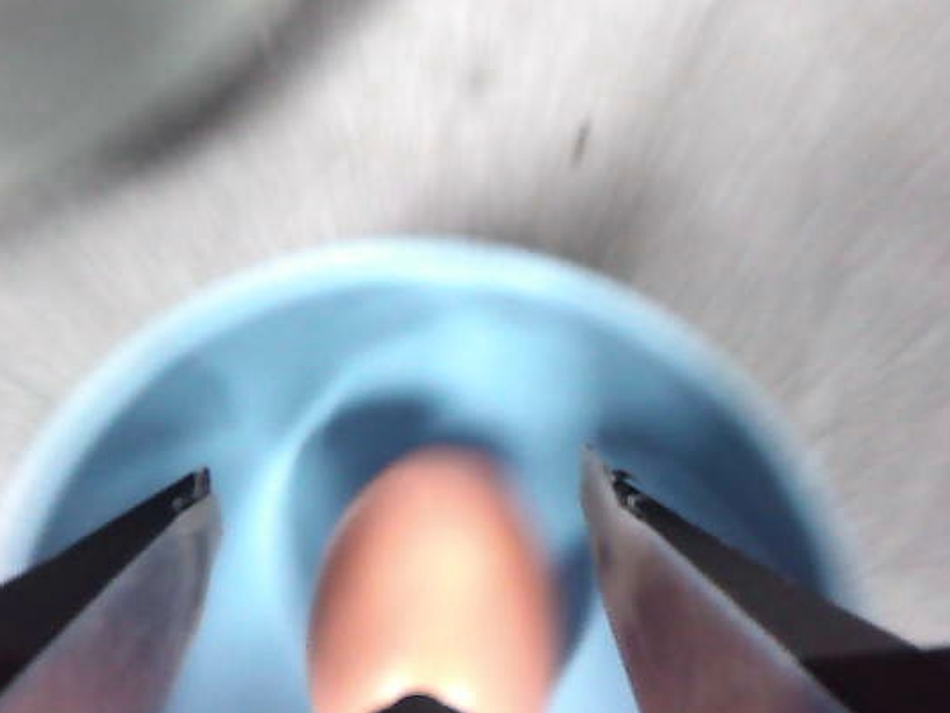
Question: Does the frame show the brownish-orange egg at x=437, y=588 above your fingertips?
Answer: No.

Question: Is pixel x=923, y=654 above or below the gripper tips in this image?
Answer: In the image, pixel x=923, y=654 is below the gripper tips.

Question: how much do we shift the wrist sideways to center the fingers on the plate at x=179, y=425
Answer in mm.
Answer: About 35mm to the left, I think.

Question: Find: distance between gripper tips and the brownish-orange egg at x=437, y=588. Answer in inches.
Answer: It measures 0.7in.

